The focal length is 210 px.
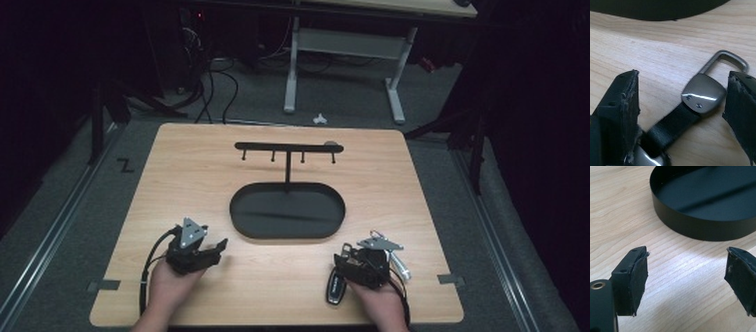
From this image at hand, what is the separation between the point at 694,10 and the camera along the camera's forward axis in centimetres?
14.0

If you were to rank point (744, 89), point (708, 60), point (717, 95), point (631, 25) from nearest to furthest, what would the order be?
point (744, 89)
point (717, 95)
point (708, 60)
point (631, 25)

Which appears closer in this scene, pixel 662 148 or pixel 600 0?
pixel 662 148

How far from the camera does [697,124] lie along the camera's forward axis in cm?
11.2

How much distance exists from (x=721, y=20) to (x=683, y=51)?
34 millimetres

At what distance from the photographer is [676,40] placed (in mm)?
139

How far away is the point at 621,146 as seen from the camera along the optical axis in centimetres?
7.3

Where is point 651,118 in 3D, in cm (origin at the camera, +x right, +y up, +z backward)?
(-1.2, -2.0, -11.7)

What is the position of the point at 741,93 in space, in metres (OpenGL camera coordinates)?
(0.027, -0.004, -0.083)

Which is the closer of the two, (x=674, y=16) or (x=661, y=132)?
(x=661, y=132)

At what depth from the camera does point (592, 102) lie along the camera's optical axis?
12.7cm

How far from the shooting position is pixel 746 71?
0.121m

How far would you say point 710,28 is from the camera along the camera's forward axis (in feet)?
0.456

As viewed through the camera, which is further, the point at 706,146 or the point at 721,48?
the point at 721,48

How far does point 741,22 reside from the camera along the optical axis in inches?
5.42

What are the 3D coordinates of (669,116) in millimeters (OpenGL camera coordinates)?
(-2, -17, -111)

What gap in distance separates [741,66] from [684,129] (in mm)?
49

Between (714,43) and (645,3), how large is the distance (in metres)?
0.051

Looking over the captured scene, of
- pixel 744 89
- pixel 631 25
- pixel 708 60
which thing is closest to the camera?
pixel 744 89

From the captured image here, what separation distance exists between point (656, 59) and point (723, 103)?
0.050 meters

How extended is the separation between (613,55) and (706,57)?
0.061 metres

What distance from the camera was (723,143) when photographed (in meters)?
0.107

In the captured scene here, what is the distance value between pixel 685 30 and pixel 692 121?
63 millimetres
